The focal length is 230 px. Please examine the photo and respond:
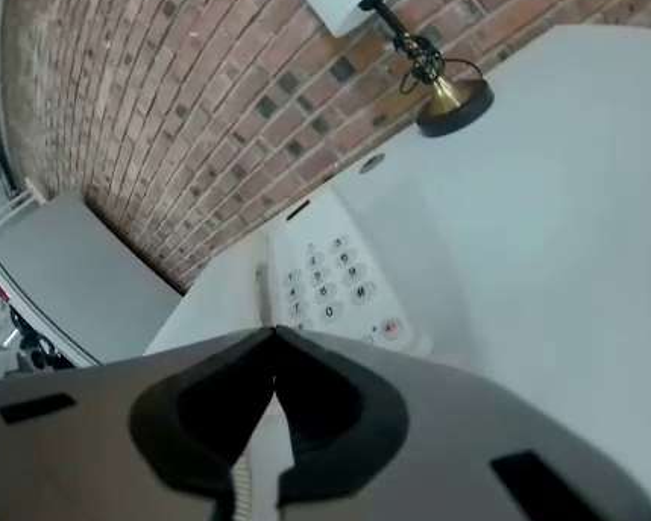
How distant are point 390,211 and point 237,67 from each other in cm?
43.9

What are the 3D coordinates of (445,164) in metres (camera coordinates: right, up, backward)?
(0.153, 0.111, -0.262)

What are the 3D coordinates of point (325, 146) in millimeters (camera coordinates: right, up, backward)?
(7, 252, -475)

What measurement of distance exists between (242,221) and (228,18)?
0.546 m

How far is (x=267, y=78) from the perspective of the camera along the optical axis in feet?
1.225

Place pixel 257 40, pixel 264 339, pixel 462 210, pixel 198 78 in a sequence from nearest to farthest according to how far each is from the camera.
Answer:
1. pixel 264 339
2. pixel 462 210
3. pixel 257 40
4. pixel 198 78

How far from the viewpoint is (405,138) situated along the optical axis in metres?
0.379

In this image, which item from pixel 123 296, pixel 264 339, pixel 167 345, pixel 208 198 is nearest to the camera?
pixel 264 339

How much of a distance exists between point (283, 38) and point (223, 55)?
0.461 feet

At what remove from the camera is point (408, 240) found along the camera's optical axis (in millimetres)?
234

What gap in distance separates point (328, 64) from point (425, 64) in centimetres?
19.7

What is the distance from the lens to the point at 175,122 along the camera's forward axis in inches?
17.93

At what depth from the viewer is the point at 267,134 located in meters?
0.467

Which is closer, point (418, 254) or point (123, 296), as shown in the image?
point (418, 254)

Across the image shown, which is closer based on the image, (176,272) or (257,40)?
(257,40)

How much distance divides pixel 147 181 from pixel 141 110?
26.7 cm

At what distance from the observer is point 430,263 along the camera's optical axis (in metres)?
0.200

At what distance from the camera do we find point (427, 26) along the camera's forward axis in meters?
0.278

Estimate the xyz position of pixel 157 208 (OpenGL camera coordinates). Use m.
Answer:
(-0.634, 0.179, -0.704)

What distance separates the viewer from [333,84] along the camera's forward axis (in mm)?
376

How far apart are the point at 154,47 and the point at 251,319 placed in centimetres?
66.8

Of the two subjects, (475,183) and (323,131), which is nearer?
(475,183)

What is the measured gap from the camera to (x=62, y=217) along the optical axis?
593 millimetres
